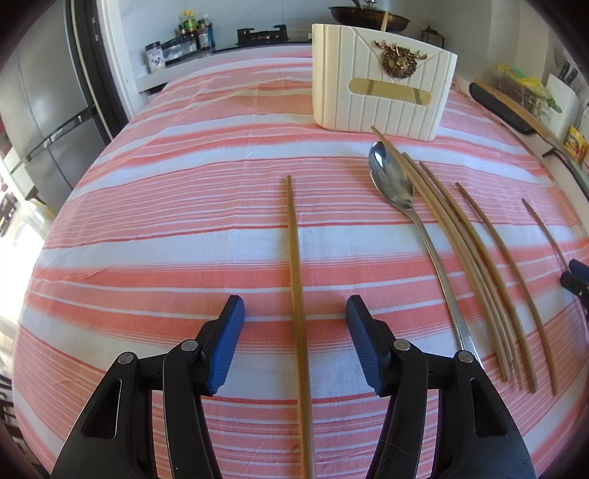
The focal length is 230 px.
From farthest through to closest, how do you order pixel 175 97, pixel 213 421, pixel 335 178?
pixel 175 97 > pixel 335 178 > pixel 213 421

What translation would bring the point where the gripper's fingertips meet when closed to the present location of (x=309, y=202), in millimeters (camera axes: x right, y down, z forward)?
(12, -65, 34)

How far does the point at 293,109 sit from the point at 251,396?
0.303m

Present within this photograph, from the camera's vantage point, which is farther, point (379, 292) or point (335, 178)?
point (335, 178)

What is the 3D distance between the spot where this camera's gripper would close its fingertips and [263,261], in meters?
0.031

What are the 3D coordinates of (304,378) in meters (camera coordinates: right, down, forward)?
(0.006, 0.066, 0.098)

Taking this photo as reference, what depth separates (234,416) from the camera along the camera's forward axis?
0.086m

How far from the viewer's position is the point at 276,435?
0.263 feet

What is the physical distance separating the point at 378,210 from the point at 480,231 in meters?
0.098

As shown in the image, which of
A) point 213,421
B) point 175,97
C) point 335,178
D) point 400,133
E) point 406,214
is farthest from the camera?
point 175,97

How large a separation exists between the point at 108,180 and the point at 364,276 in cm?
29.7

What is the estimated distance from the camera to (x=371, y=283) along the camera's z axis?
127 millimetres

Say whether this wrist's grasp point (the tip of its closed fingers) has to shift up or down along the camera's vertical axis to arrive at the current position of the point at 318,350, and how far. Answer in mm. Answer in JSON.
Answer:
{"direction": "down", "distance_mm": 19}

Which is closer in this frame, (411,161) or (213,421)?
(213,421)

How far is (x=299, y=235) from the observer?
0.484 ft

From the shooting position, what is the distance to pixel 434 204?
159 mm

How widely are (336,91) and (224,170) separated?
0.138m

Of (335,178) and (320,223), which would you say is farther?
(335,178)

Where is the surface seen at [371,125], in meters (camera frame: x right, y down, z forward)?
(0.088, -0.131, 0.216)

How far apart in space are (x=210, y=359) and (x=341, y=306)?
0.075 metres

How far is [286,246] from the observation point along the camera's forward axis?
143mm

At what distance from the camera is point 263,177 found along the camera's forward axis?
18.3 cm

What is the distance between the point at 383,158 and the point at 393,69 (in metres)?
0.104

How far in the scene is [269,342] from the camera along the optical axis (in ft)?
0.360

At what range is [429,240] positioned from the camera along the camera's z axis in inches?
5.53

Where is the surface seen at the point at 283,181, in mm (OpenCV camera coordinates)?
(-7, -51, 179)

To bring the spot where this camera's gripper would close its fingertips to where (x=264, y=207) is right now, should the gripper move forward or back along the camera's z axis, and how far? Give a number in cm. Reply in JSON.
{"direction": "forward", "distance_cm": 3.2}
